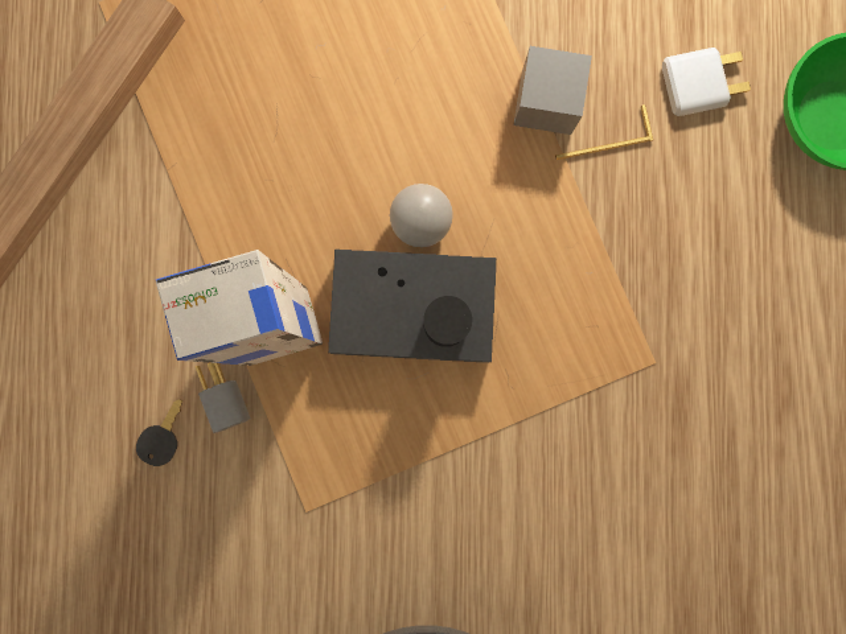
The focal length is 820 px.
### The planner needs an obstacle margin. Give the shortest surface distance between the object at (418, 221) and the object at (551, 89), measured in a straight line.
roughly 7.4 centimetres

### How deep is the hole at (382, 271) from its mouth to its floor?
roughly 0.7 centimetres

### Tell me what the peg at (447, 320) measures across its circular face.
roughly 3.0 centimetres

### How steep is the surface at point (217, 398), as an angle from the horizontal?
roughly 2 deg

